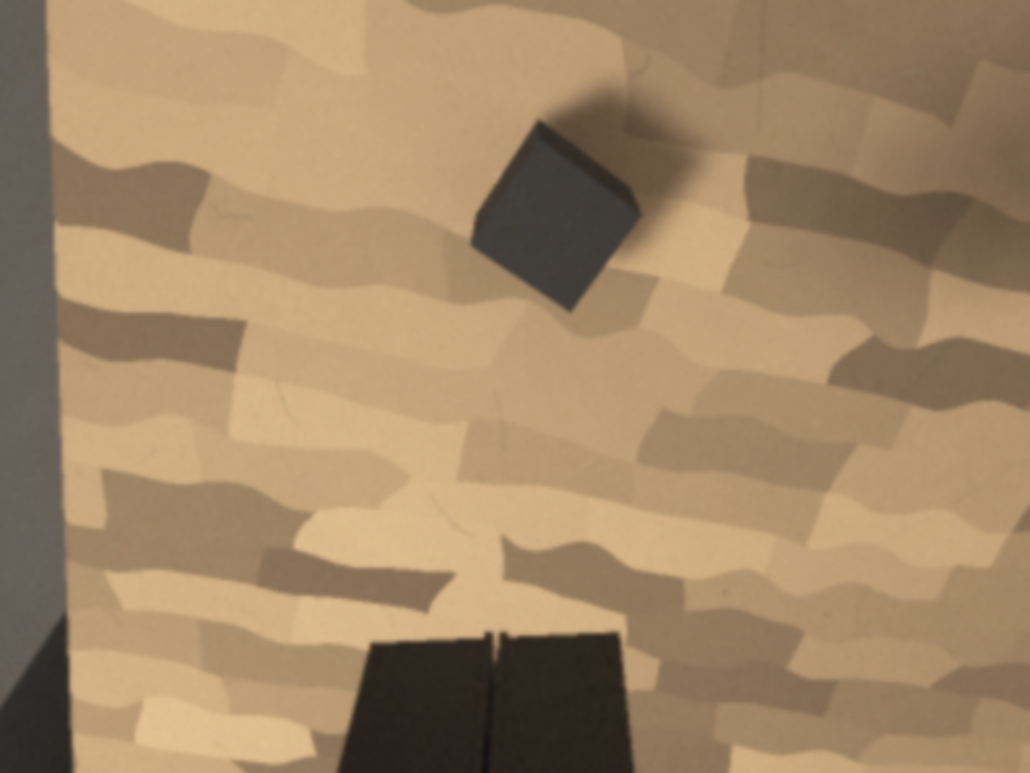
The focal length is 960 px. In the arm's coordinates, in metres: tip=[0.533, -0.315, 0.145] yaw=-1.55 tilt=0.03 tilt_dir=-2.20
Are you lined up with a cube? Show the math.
Cube: pixel (555, 217)
Going straight down, the gripper lands at: (511, 334)
Error right in the image ≈ 0.012 m
Error up in the image ≈ 0.034 m
Image right, in the arm's axes = (cos(yaw), sin(yaw)) = (cos(-1.55), sin(-1.55)) = (0.021, -1.000)
Image up, in the arm's axes = (-sin(yaw), cos(yaw)) = (1.000, 0.021)
Move = error right × image right + error up × image up = 0.012 × (0.021, -1.000) + 0.034 × (1.000, 0.021) = (0.034, -0.011) m
New position = tip + move = (0.533, -0.315) + (0.034, -0.011) = (0.567, -0.326) m
Length of the move = √(0.034² + (-0.011)²) = 0.036 m
Lined up (within 0.02 m)? 0.036 ≥ 0.02, so no
